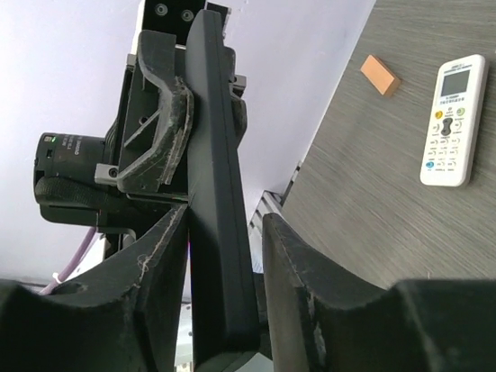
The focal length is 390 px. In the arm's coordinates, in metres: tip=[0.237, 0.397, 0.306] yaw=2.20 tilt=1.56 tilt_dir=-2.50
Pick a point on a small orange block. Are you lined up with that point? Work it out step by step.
Small orange block: pixel (381, 75)
Going straight down, the gripper lands: right of the picture
Error right in the picture ≈ -0.089 m
Error up in the picture ≈ 0.340 m
Picture right, in the arm's axes = (cos(yaw), sin(yaw)) = (cos(2.20), sin(2.20)) = (-0.589, 0.808)
Picture up, in the arm's axes = (-sin(yaw), cos(yaw)) = (-0.808, -0.589)
Move = error right · picture right + error up · picture up = -0.089 · (-0.589, 0.808) + 0.340 · (-0.808, -0.589) = (-0.222, -0.272) m
Goal = tip + move = (0.237, 0.397) + (-0.222, -0.272) = (0.015, 0.125) m
Distance to move = √((-0.222)² + (-0.272)²) = 0.351 m
Lined up (within 0.02 m)? 0.351 ≥ 0.02, so no
